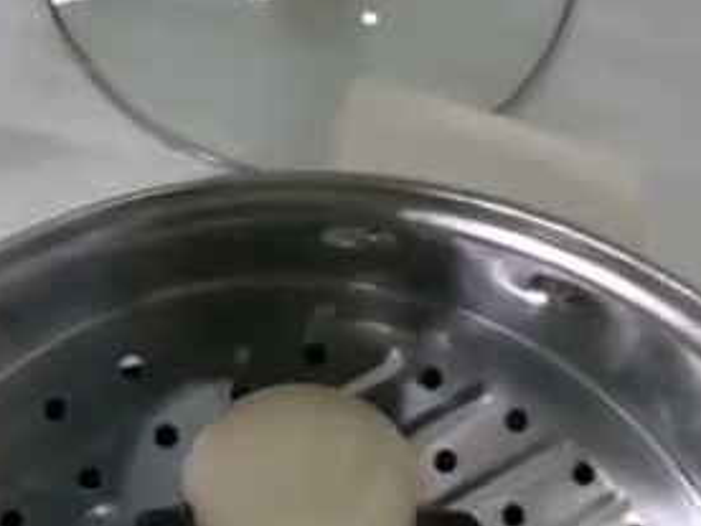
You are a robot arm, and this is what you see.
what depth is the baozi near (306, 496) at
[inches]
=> 8.4
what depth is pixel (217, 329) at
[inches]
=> 9.1
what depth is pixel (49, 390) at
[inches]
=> 8.9
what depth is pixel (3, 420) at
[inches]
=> 8.6
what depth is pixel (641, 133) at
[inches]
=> 17.3
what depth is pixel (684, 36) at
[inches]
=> 18.0
